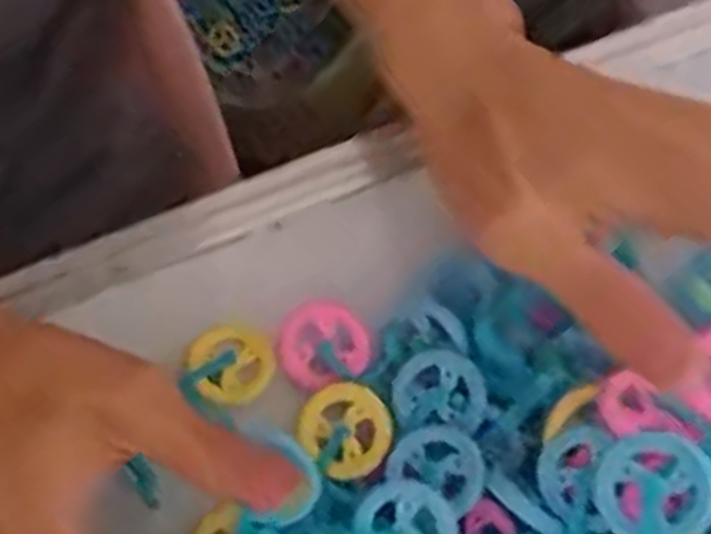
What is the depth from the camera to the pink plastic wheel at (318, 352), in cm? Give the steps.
Edge pixels: (275, 346), (373, 346)
Real size parallel to the image plane ~ 3.3 cm
Size in pixels = 373 - 275 = 98 px
Focal length ~ 980 px
Depth = focal length * real size / size in pixels = 980 * 3.3 / 98 = 33.0 cm
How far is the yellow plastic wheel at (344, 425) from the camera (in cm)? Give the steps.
Edge pixels: (344, 382), (344, 482)
Real size parallel to the image plane ~ 3.2 cm
Size in pixels = 482 - 382 = 100 px
Depth = focal length * real size / size in pixels = 980 * 3.2 / 100 = 31.4 cm
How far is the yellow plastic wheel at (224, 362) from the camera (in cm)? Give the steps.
Edge pixels: (183, 367), (276, 367)
Real size parallel to the image plane ~ 3.1 cm
Size in pixels = 276 - 183 = 93 px
Depth = focal length * real size / size in pixels = 980 * 3.1 / 93 = 32.7 cm
